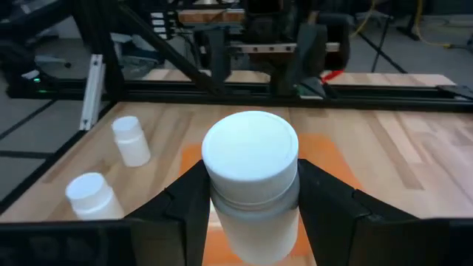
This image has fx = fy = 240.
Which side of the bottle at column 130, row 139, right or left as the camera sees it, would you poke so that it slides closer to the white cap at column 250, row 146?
Left.
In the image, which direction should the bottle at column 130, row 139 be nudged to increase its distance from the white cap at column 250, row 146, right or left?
Left.
